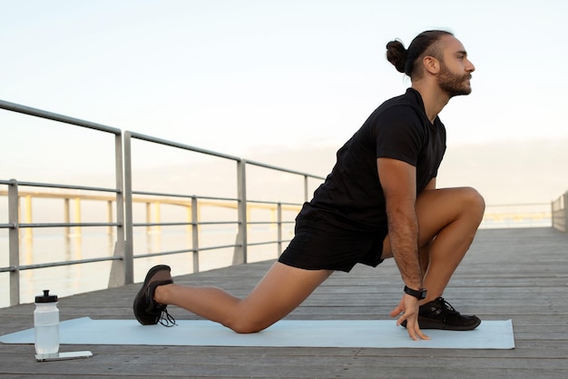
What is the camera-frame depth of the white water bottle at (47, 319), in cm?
176.9
